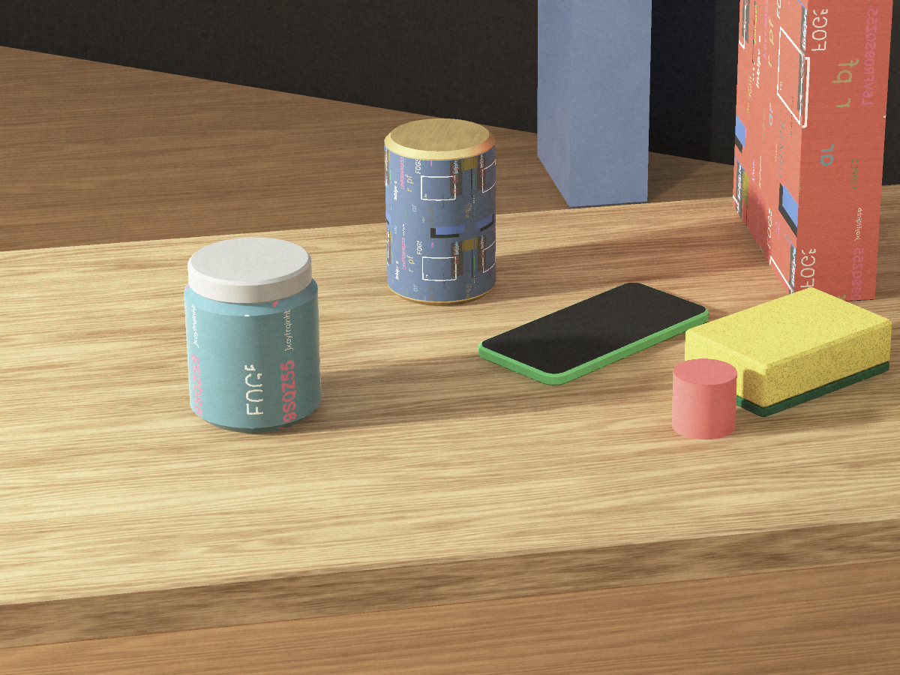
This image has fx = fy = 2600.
Question: Estimate the camera's range to the can at column 440, row 211.
Answer: 171 centimeters

Question: Estimate the camera's range to point column 315, row 331.
Answer: 157 centimeters

Question: Estimate the camera's range to point column 796, row 72.
Answer: 169 centimeters

Question: Estimate the camera's range to the sponge at column 794, row 349.
Answer: 159 centimeters

Question: Estimate the camera's range to point column 735, row 50.
Answer: 414 centimeters

Question: Estimate the camera's range to the cylinder at column 704, row 398.
Answer: 154 centimeters

Question: Find the depth of point column 486, row 214.
Answer: 173 centimeters

Question: For the jar at column 253, row 334 and point column 743, row 179, whose distance to the camera is larger?
Answer: Point column 743, row 179

